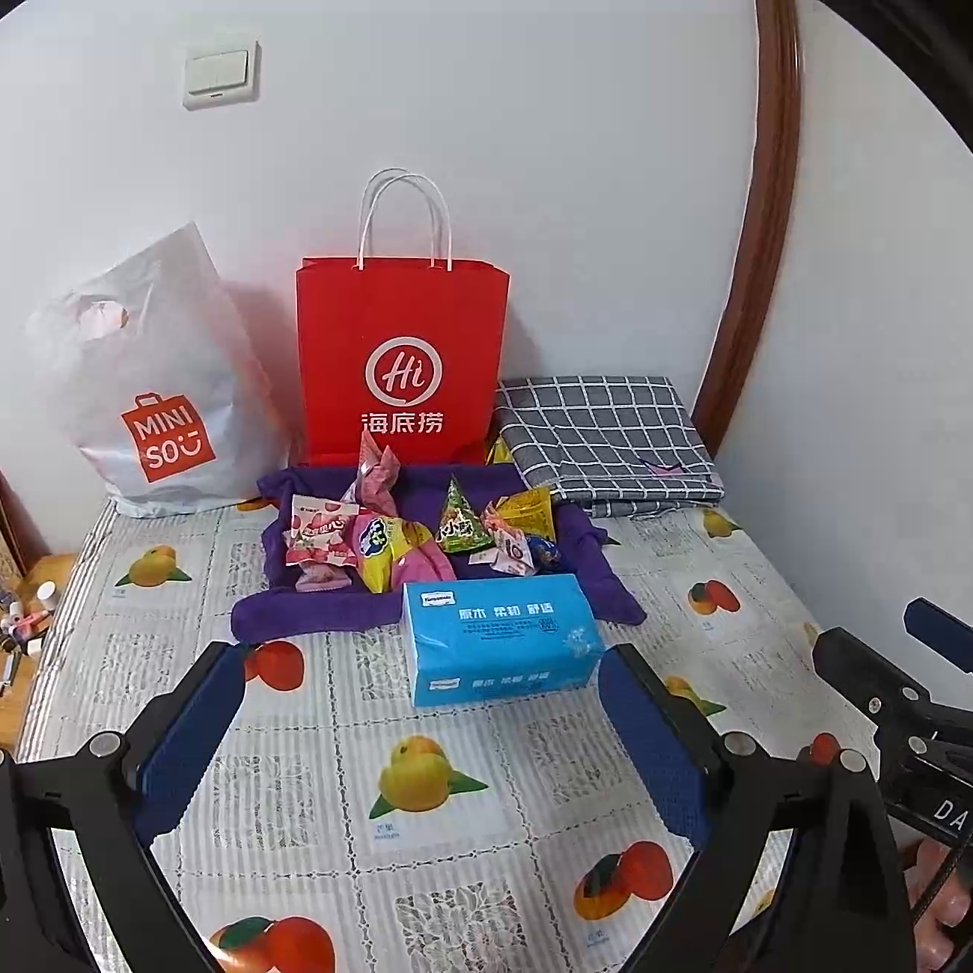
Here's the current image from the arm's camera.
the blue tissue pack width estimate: 0.097 m.
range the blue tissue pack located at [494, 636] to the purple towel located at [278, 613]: 0.183 m.
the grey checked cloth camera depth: 0.605 m.
